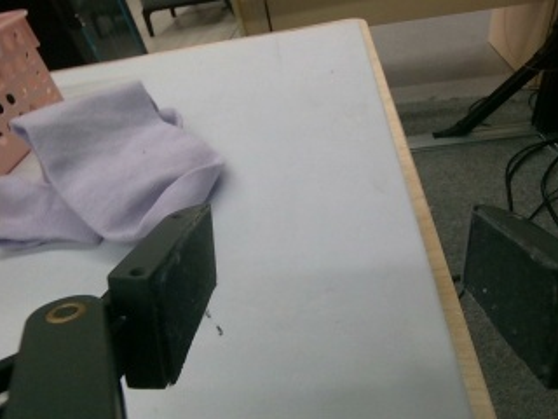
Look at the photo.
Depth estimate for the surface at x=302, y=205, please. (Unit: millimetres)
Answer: Maybe 194 millimetres.
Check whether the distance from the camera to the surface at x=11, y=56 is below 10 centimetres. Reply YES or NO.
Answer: NO.
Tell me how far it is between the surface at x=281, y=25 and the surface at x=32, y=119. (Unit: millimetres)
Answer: Roughly 1423 millimetres.
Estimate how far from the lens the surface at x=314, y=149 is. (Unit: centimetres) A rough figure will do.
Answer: It's roughly 23 centimetres from the lens.
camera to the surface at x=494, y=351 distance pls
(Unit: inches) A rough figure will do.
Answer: 29 inches.
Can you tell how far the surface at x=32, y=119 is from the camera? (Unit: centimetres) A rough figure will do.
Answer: The depth is 21 centimetres.
